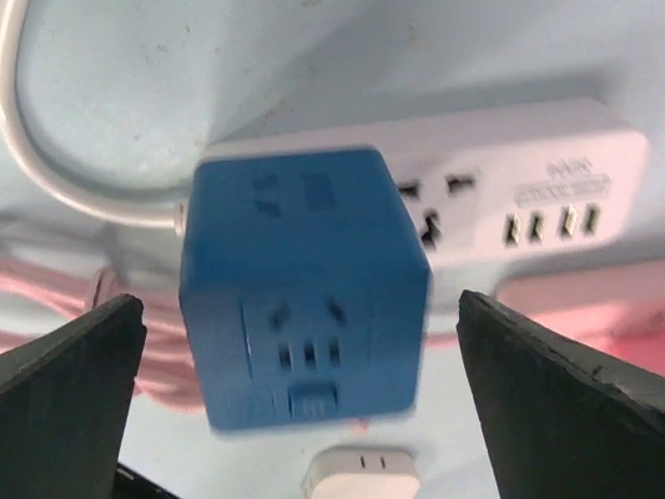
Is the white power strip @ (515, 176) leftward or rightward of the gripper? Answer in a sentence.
Aligning the TCP with the white power strip @ (515, 176) requires a shift to the right.

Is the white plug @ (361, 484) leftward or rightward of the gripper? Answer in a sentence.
Aligning the TCP with the white plug @ (361, 484) requires a shift to the right.

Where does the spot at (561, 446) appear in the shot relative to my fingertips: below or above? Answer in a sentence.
In the shot, the spot at (561, 446) is below the fingertips.

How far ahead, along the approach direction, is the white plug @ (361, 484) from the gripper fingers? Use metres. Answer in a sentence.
In the gripper's forward direction, the gap from the tips to the white plug @ (361, 484) measures 0.008 metres.

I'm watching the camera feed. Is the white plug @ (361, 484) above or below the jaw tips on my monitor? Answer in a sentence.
In the image, the white plug @ (361, 484) is below the jaw tips.

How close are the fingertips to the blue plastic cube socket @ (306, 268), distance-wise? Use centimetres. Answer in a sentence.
Measured at the fingertips, my distance to the blue plastic cube socket @ (306, 268) is 2.8 centimetres.

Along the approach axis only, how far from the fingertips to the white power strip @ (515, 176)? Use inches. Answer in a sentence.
Only counting the approach direction, the white power strip @ (515, 176) is forward of the fingertip plane by 2.1 inches.

